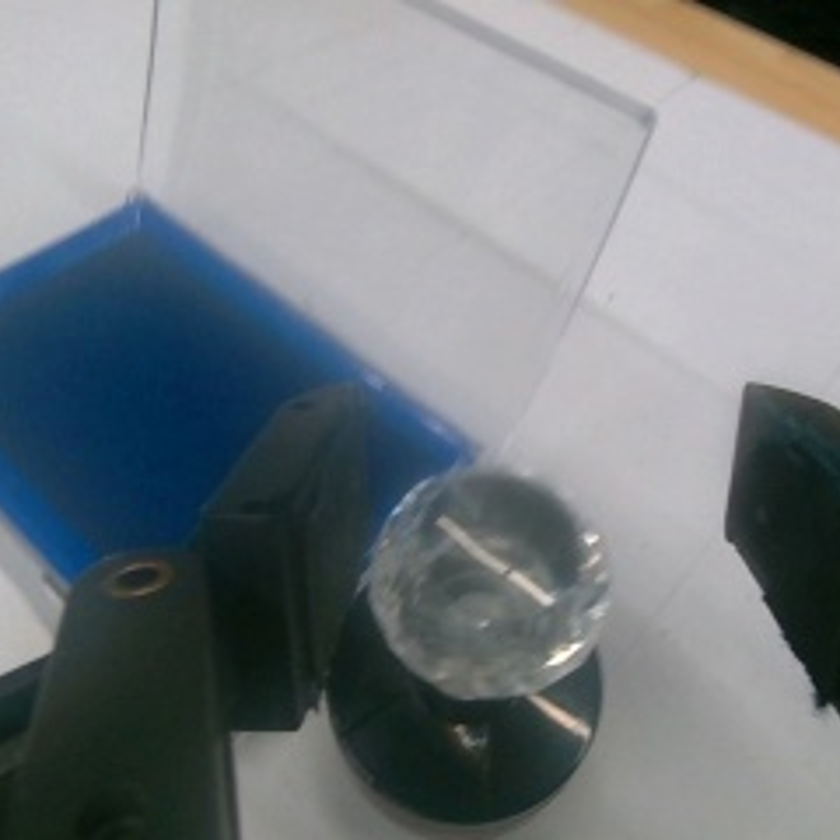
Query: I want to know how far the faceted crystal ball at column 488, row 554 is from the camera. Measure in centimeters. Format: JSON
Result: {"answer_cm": 10.6}
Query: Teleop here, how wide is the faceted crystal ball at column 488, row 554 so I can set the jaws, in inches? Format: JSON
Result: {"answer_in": 1.3}
